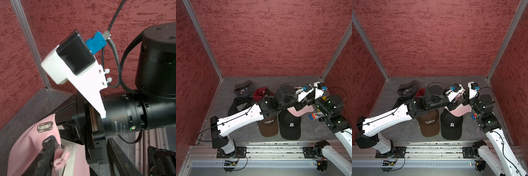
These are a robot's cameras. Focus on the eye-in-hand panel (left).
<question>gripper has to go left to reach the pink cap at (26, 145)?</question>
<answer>yes</answer>
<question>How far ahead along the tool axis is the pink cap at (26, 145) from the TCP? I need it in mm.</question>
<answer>It's 24 mm.</answer>
